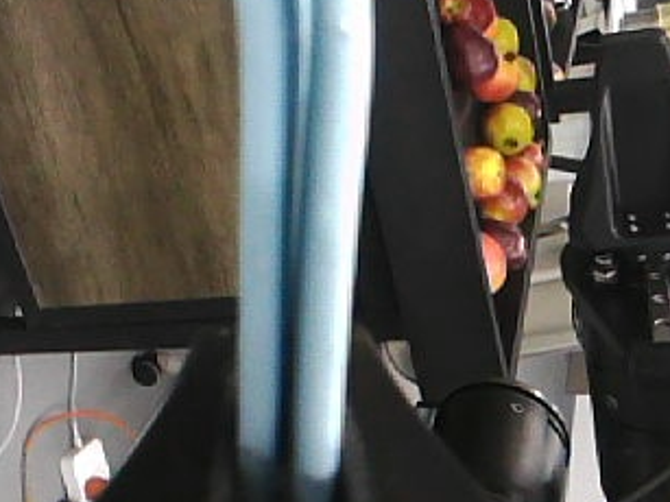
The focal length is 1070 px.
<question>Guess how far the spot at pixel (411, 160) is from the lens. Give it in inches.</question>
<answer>44 inches</answer>
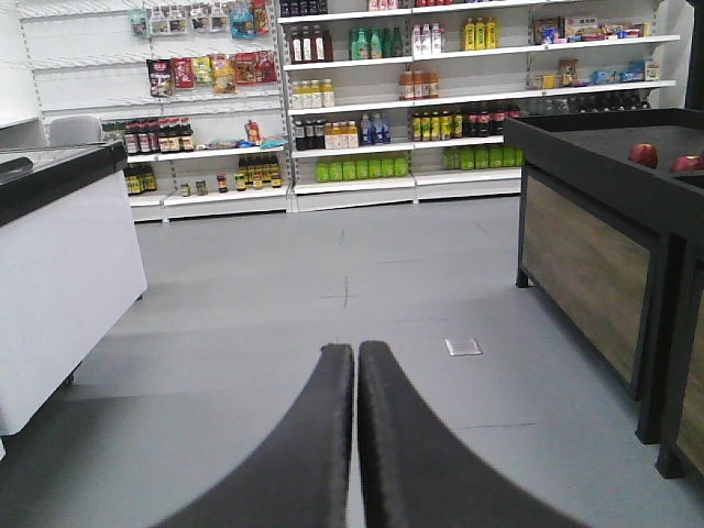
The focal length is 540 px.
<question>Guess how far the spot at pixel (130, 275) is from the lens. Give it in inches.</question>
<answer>71 inches</answer>
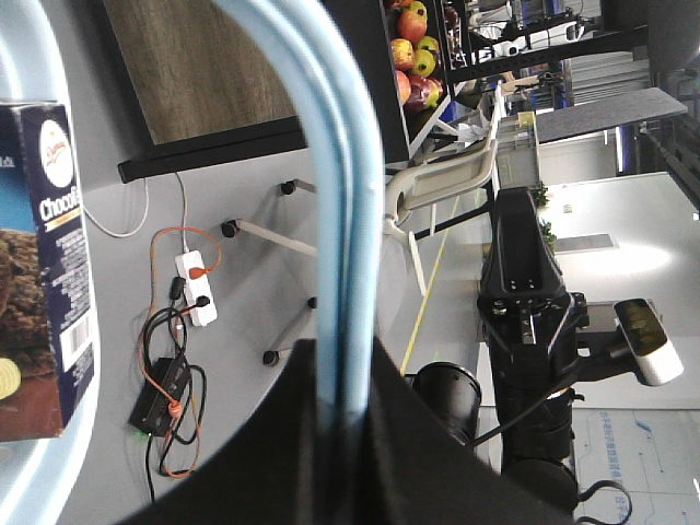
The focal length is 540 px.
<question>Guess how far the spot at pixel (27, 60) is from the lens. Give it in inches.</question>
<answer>9 inches</answer>
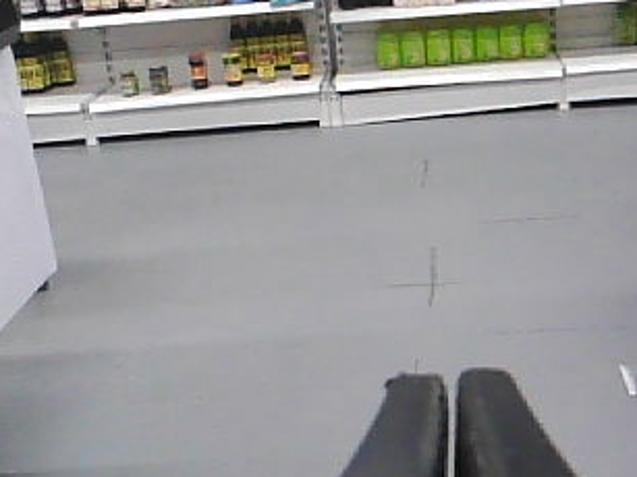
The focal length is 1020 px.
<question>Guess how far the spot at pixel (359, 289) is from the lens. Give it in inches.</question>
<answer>100 inches</answer>
